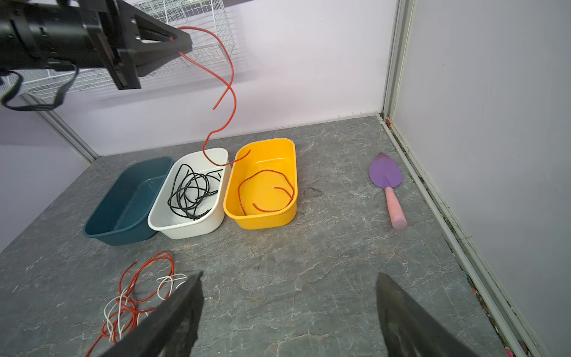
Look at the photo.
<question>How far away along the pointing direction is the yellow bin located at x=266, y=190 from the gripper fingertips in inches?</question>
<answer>15.1</answer>
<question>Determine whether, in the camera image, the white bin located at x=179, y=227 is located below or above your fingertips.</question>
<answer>Above.</answer>
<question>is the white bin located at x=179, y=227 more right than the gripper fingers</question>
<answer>No.</answer>
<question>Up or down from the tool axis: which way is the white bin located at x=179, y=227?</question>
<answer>down</answer>
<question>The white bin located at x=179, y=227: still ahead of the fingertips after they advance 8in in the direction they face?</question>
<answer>Yes.</answer>
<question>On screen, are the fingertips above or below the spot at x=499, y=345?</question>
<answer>Above.</answer>
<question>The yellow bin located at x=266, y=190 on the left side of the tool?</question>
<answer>Yes.</answer>
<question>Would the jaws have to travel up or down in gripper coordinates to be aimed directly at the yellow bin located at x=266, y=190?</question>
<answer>down</answer>
